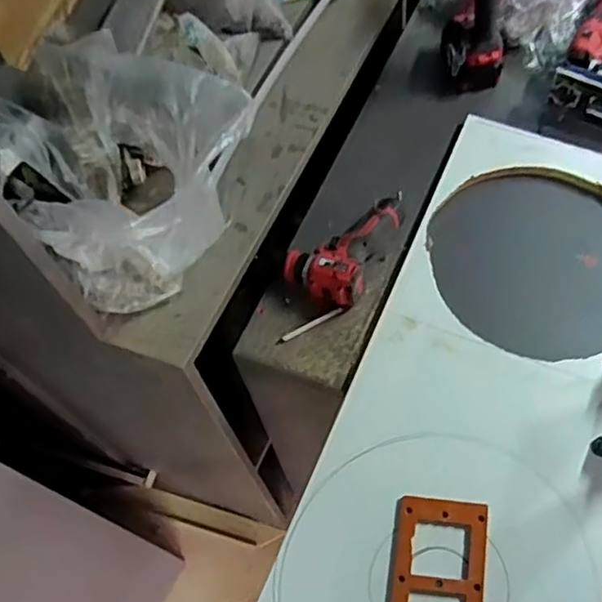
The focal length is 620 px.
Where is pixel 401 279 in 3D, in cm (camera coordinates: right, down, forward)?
(15.0, -2.8, 92.0)

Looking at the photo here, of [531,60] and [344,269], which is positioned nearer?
[344,269]

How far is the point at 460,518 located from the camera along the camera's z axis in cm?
70.9

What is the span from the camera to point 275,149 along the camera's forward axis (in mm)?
975

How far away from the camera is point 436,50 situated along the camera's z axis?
3.803ft

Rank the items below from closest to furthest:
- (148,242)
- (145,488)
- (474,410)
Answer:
(148,242) → (474,410) → (145,488)

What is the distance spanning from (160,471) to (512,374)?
891 millimetres

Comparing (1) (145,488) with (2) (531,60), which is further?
(1) (145,488)

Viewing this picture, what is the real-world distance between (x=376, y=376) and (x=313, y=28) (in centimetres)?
57.1

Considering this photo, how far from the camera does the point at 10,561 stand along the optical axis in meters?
0.973

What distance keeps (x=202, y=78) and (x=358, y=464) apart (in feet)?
1.565

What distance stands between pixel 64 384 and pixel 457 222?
2.251 ft

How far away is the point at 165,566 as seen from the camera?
1336 mm

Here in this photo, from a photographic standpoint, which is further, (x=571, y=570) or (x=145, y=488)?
(x=145, y=488)

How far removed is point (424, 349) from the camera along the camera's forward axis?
33.46 inches

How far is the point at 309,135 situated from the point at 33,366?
0.559 m

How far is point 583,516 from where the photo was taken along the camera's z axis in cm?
67.9

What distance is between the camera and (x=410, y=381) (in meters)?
0.824

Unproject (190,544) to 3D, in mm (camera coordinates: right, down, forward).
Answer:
(-258, 572, 1435)

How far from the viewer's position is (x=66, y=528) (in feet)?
3.485

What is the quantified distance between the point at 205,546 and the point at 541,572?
95.7 centimetres

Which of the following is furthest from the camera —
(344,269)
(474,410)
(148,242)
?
(344,269)

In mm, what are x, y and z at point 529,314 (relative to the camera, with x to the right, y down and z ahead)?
(353, 18, 927)
